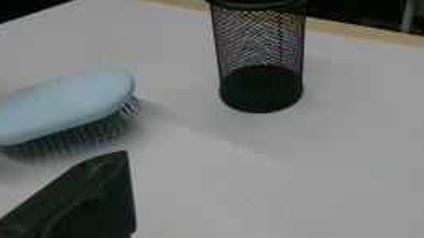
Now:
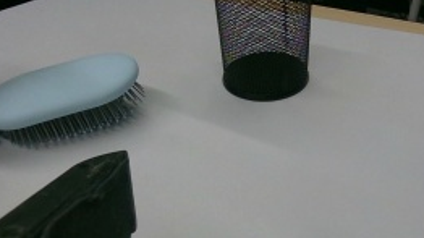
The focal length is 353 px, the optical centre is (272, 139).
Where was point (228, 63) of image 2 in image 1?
[225, 76]
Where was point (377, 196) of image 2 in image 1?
[372, 207]
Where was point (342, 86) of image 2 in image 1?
[336, 98]
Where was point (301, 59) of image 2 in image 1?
[296, 71]
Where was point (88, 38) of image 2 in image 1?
[85, 51]
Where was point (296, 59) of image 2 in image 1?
[291, 71]
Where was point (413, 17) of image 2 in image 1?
[406, 27]
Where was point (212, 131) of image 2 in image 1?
[209, 144]
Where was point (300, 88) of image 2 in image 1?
[295, 99]
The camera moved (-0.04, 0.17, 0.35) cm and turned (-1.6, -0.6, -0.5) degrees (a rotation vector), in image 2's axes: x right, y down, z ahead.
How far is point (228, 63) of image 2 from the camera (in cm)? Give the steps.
Match in image 1: (225, 76)
Lens distortion: small
With the camera's turn undone = (225, 76) rotated by (1.6, 0.6, 0.5) degrees = (229, 65)
Shift in y = 65 - 63 = 2 px, too small to triangulate
Depth by eye ~ 30.7 cm
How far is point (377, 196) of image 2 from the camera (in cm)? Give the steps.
Match in image 1: (372, 207)
Lens distortion: small
With the camera's turn undone = (372, 207) rotated by (1.6, 0.6, 0.5) degrees = (375, 198)
Shift in x = 375 - 377 = -2 px, too small to triangulate
Depth by eye ~ 22.7 cm
